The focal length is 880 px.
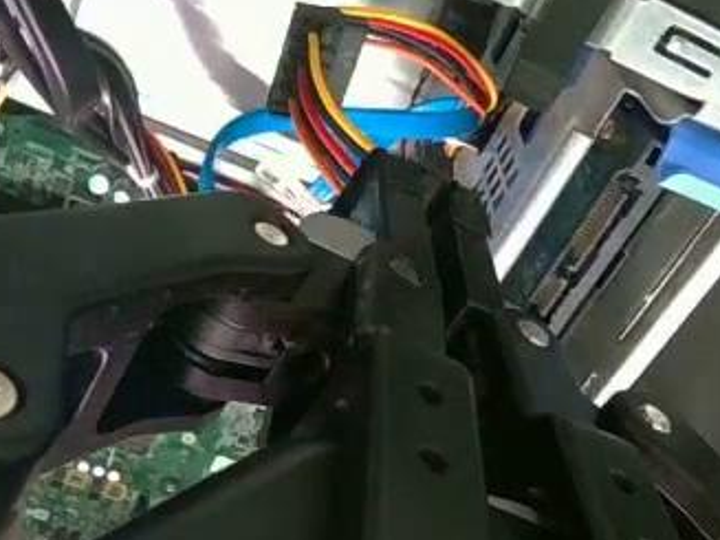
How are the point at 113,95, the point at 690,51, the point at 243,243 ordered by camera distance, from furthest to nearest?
1. the point at 113,95
2. the point at 690,51
3. the point at 243,243

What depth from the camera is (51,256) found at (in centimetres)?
8.8

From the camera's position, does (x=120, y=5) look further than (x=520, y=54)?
Yes

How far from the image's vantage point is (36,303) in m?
0.08

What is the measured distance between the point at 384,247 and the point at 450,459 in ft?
0.16

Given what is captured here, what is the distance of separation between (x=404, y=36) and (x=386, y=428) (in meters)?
0.15

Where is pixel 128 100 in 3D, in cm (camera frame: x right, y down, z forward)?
(-6.7, -4.9, 25.2)

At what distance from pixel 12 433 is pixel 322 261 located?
0.196ft

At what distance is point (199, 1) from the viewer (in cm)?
31.0

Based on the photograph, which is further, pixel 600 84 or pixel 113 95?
pixel 113 95

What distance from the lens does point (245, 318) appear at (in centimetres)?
11.1

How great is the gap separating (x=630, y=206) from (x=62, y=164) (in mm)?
223

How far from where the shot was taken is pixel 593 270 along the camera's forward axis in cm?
18.9

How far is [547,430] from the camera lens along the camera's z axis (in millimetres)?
101

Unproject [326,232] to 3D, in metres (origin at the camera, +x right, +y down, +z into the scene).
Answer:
(-0.005, -0.006, 0.129)

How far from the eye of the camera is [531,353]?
0.12 metres

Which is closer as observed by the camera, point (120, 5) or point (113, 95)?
point (113, 95)

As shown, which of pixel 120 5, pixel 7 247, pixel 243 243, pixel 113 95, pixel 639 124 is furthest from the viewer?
pixel 120 5

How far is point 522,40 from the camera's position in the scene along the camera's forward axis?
148 mm

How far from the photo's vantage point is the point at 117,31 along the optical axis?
31.5cm

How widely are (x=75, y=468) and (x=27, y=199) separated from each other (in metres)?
0.14

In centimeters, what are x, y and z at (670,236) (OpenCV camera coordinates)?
(6.5, -0.7, 18.4)

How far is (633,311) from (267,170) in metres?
0.14
